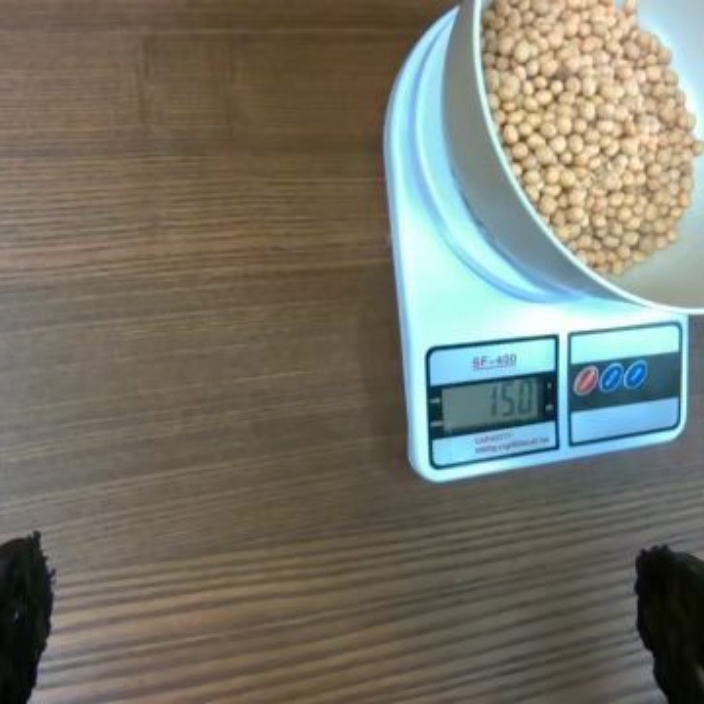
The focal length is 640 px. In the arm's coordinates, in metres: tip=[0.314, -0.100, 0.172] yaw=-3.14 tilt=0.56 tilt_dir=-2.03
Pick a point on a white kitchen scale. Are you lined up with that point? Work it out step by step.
White kitchen scale: at (546, 368)
Spot straight below the gripper: (239, 449)
Gap right in the image ≈ 0.138 m
Gap up in the image ≈ 0.037 m
Image right, in the arm's axes = (cos(yaw), sin(yaw)) = (cos(-3.14), sin(-3.14)) = (-1.000, -0.002)
Image up, in the arm's axes = (-sin(yaw), cos(yaw)) = (0.002, -1.000)
Move = gap right · image right + gap up · image up = 0.138 · (-1.000, -0.002) + 0.037 · (0.002, -1.000) = (-0.138, -0.037) m
New position = tip + move = (0.314, -0.100) + (-0.138, -0.037) = (0.176, -0.137) m
Distance to move = √((-0.138)² + (-0.037)²) = 0.143 m
Lined up (within 0.02 m)? 0.143 ≥ 0.02, so no
